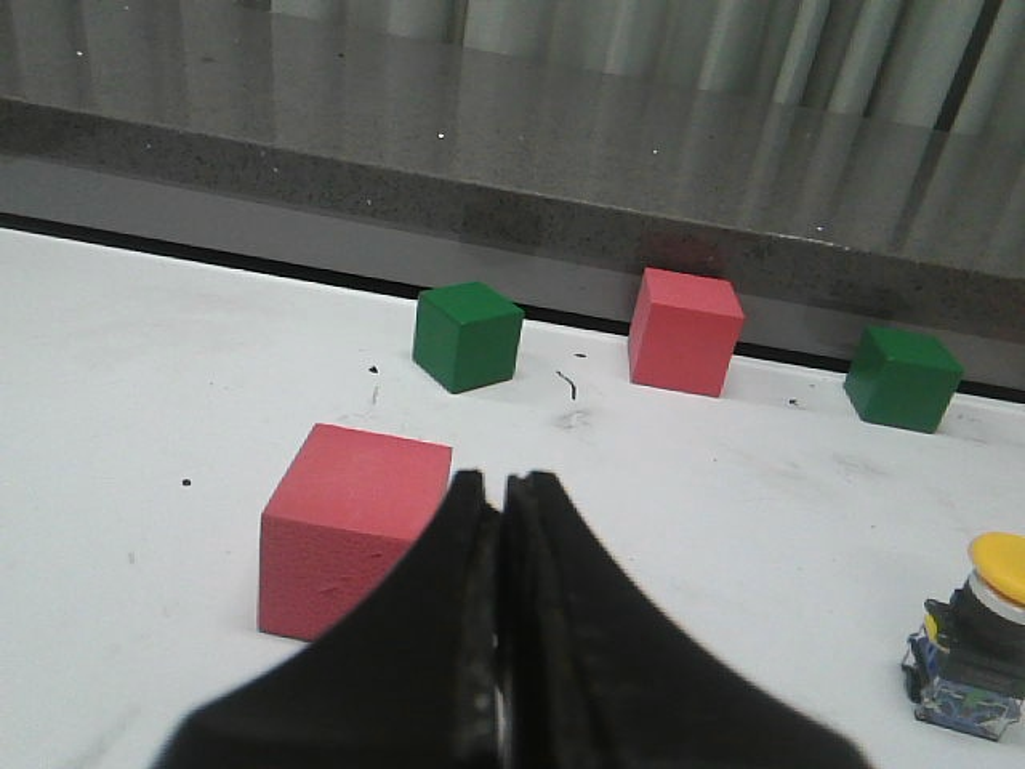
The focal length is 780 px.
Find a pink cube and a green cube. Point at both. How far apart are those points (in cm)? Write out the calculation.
Pink cube: at (689, 316), depth ~ 49.3 cm
Green cube: at (468, 324), depth ~ 45.6 cm
Difference in the image plane ~ 13.7 cm
Depth difference = 49.3 - 45.6 = 3.7 cm
Distance = sqrt(difference in the image plane**2 + depth difference**2) = sqrt(13.7**2 + 3.7**2) = 14.2 cm
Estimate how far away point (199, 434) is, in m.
0.405
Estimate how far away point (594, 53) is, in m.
1.097
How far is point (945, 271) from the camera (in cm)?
53.6
